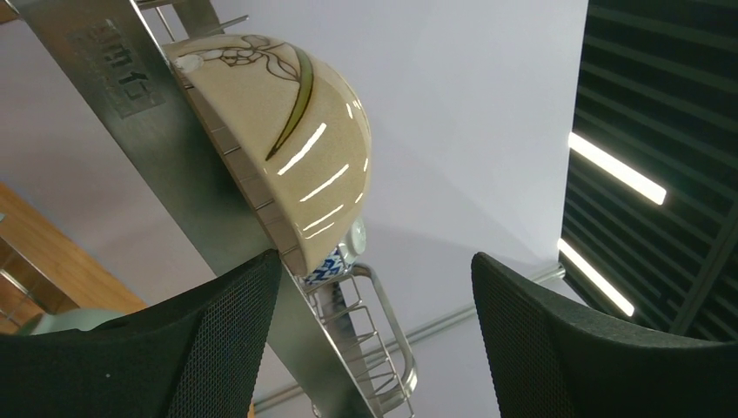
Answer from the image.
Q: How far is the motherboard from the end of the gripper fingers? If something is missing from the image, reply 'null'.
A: null
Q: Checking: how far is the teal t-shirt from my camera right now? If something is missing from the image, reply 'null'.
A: null
